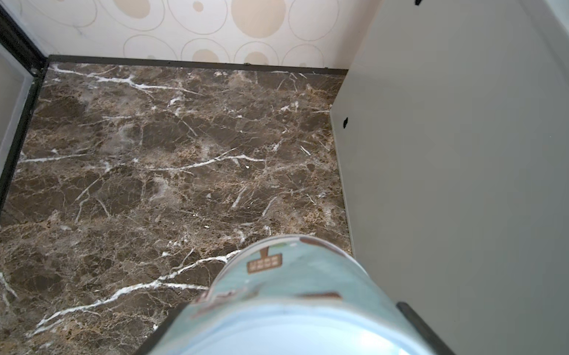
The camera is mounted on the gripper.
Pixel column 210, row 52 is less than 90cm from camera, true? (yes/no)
yes
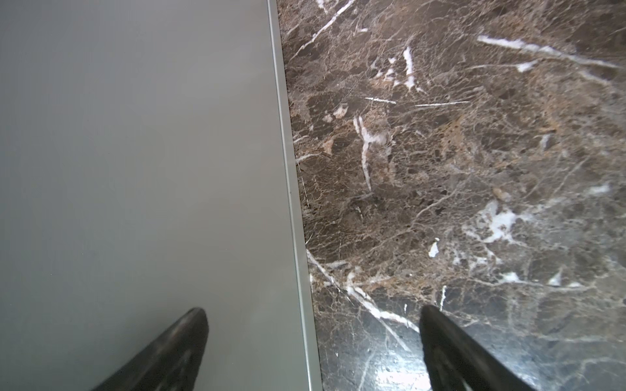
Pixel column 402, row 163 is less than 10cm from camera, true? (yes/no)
no
